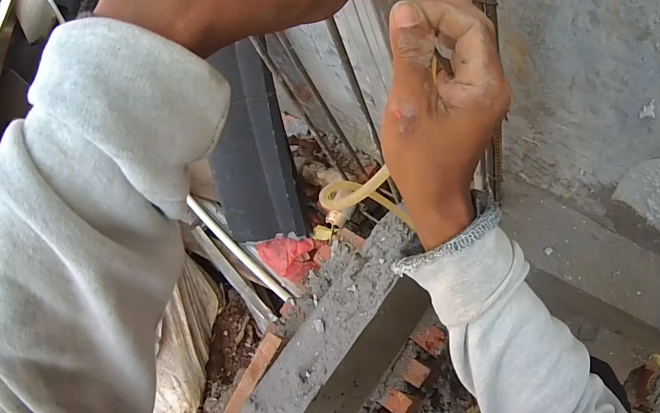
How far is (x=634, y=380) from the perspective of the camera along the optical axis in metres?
0.442

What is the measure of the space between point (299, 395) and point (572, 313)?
0.477 metres

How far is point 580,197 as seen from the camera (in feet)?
1.350

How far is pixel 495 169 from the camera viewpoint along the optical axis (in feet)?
1.430

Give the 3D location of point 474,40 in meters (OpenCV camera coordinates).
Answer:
(0.074, -0.090, 0.171)

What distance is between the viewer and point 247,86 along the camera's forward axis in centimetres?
62.5

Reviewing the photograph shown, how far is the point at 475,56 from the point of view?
0.566ft

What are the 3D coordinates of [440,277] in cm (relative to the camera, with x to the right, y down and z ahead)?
(6.9, 4.5, 22.1)

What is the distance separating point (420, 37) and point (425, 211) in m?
0.100

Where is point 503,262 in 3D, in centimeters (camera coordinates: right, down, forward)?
(10.6, 3.5, 20.8)

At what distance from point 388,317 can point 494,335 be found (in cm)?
34.9

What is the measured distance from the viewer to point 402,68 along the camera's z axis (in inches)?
7.20

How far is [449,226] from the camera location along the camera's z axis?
209 millimetres

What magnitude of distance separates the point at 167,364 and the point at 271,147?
0.528m

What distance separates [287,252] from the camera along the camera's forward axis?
0.849m

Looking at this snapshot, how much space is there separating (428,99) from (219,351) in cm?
84.1

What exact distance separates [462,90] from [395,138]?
0.147 feet

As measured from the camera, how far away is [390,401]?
58.4 cm
